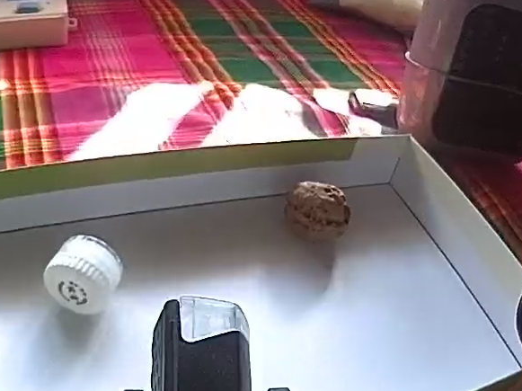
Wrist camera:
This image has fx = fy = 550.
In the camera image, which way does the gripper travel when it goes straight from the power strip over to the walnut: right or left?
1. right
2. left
1. right
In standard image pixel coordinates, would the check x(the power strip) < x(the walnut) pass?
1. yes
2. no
1. yes
